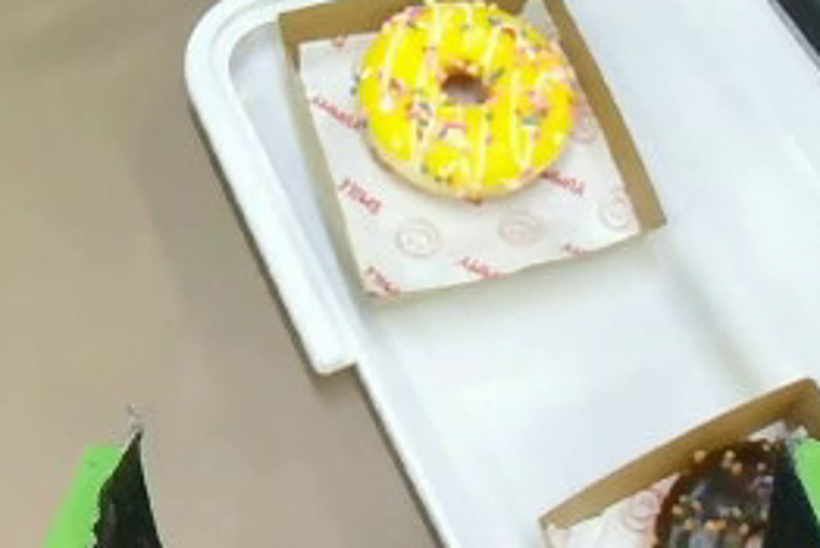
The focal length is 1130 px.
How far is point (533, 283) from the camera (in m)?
0.463
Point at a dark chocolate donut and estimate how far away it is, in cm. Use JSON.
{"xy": [718, 505], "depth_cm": 38.6}
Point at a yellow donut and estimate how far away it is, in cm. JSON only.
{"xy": [467, 95], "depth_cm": 48.0}
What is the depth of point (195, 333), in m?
0.440
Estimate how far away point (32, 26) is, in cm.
51.0
